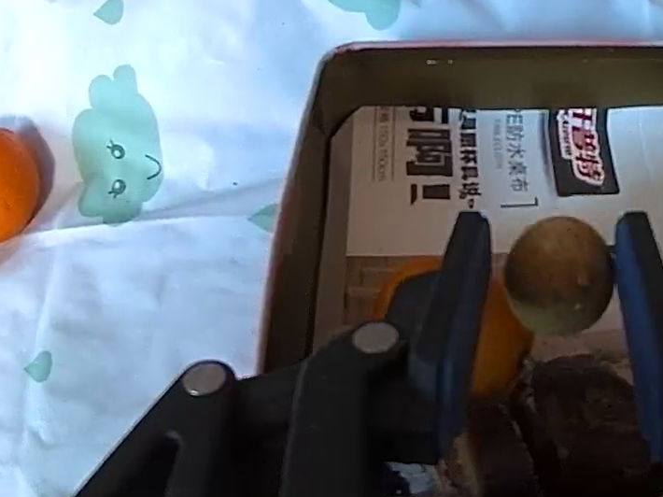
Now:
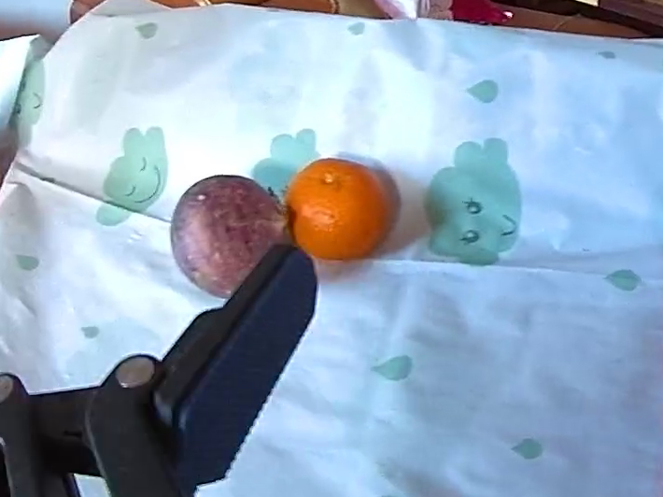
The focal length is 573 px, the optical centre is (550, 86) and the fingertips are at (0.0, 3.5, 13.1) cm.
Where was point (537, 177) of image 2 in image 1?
[172, 104]
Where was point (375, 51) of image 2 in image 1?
out of view
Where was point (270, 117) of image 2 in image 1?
out of view
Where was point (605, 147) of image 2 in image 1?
[239, 51]
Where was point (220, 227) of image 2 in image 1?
out of view
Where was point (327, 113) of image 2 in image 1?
out of view
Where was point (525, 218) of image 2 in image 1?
[166, 155]
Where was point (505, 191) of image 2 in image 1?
[143, 126]
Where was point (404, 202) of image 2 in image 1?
[57, 159]
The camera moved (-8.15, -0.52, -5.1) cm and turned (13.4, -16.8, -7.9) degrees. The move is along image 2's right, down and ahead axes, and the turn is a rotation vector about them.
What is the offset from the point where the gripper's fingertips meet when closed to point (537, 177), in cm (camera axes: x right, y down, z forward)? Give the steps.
In image 1: (172, 104)
Lens distortion: too large to triangulate
Depth ≈ 26.1 cm
Right of the camera = (x - centre x) · depth / focal length = (537 - 550) · 26.1 / 573 = -0.6 cm
Down from the camera = (y - centre y) · depth / focal length = (177 - 86) · 26.1 / 573 = 4.1 cm
From the fingertips = (right, down, depth) - fingertips = (-0.6, 4.1, 26.1) - (0.0, 3.5, 13.1) = (-0.6, 0.6, 13.0) cm
Is that point where the fingertips would close? no
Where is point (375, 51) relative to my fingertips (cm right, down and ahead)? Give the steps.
In image 1: out of view, so can't triangulate
Depth ≈ 28.4 cm
Right of the camera ≈ -8.9 cm
Down from the camera ≈ -1.8 cm
From the fingertips = (right, down, depth) - fingertips = (-8.9, -1.8, 28.4) - (0.0, 3.5, 13.1) = (-8.9, -5.3, 15.3) cm
Is that point where the fingertips would close? no
